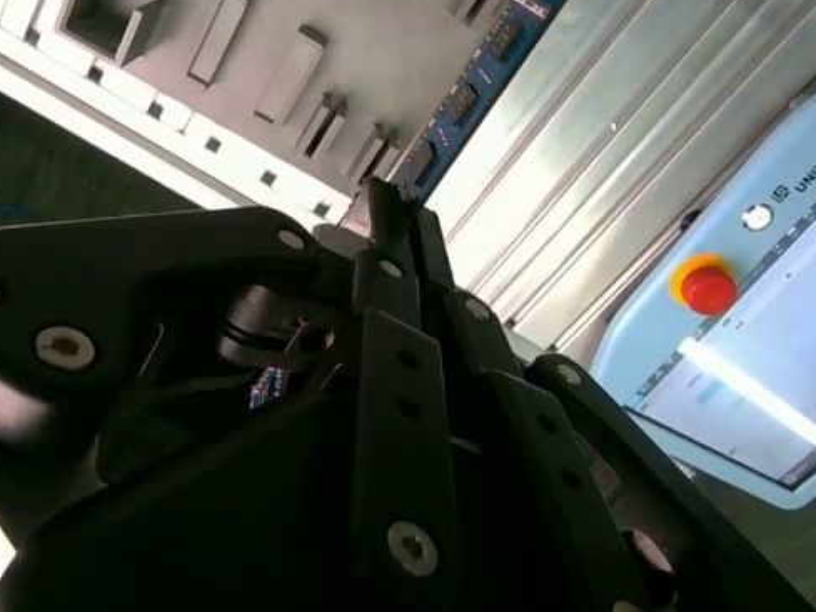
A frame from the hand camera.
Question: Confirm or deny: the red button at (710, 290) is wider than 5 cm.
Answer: no

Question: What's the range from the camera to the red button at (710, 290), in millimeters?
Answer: 392

